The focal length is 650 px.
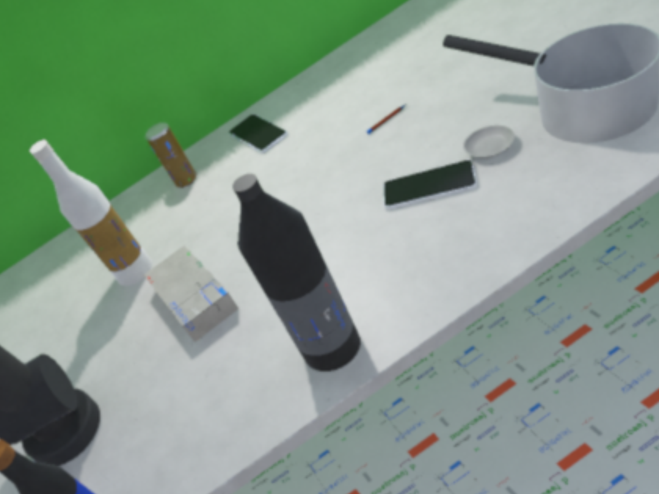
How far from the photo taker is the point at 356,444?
154.3cm

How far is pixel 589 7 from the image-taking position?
1322 mm

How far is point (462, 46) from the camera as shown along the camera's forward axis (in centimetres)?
115.9

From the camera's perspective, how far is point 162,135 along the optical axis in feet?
4.195

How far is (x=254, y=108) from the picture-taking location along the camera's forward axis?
1498 millimetres

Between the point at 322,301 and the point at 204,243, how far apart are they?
0.455 m

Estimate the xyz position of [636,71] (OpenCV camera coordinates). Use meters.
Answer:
(0.477, -0.272, 1.111)

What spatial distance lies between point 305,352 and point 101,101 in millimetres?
773

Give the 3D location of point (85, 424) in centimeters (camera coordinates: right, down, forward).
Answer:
(-37.0, 26.7, 92.5)

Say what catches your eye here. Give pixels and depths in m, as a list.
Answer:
- box (192, 292): 1.045 m
- bottle (94, 220): 1.085 m
- can (171, 156): 1.308 m
- phone (258, 134): 1.398 m

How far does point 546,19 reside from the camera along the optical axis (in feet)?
4.403

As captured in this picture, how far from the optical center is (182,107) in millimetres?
1428

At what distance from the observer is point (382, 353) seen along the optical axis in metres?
0.890
